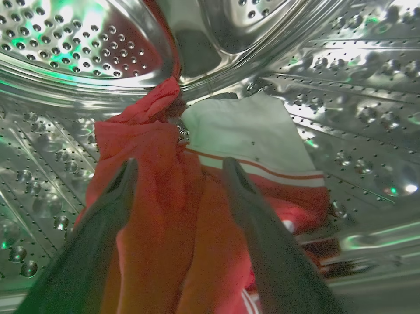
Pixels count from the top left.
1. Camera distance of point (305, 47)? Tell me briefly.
I'd say 11.6in.
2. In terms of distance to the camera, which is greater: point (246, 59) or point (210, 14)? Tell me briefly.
It's point (246, 59).
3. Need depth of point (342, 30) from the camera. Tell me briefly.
Maybe 10.5in.
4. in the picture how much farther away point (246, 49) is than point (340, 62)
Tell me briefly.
It's 2.4in deeper.
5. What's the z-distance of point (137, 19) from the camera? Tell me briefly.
Depth: 10.0in.
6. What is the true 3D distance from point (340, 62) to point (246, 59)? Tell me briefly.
Somewhere around 4.9in.
